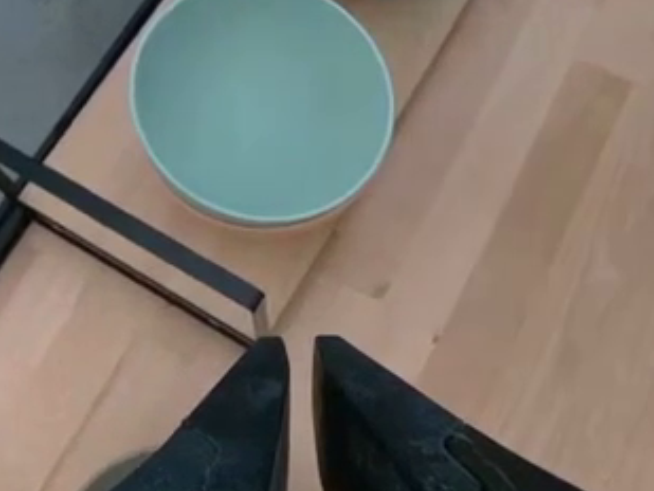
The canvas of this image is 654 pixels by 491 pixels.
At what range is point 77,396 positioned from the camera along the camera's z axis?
459 mm

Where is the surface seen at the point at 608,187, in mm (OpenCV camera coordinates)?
(207, -43, 536)

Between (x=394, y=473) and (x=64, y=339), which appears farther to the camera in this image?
(x=64, y=339)

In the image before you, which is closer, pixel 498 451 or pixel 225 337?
pixel 498 451

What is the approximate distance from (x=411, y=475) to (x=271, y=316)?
385 mm

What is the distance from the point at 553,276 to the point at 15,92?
1307 millimetres

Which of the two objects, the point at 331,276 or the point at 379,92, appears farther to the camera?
the point at 331,276

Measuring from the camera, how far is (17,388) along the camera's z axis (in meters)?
0.46

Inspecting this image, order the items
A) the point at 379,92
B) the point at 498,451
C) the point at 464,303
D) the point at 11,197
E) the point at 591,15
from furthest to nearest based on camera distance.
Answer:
the point at 591,15 > the point at 464,303 > the point at 11,197 > the point at 379,92 > the point at 498,451

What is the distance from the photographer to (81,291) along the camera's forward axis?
0.48m

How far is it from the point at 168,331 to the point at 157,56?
0.643ft

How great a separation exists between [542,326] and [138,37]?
1.182 ft

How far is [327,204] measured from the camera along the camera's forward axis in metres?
0.39

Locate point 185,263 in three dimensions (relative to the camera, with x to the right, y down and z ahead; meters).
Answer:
(-0.066, 0.008, 0.311)

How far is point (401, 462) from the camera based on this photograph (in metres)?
0.07

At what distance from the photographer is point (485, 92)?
552mm

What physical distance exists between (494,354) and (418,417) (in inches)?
17.06

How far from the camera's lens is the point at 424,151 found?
53.3cm

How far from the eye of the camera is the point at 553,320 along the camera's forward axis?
1.649ft

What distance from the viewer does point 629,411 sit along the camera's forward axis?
1.602 ft

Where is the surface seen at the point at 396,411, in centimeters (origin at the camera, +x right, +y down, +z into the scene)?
(0.7, 1.8, 7.7)

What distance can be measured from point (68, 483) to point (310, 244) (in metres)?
0.23

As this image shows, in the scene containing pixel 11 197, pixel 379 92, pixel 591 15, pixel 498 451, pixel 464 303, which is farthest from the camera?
pixel 591 15
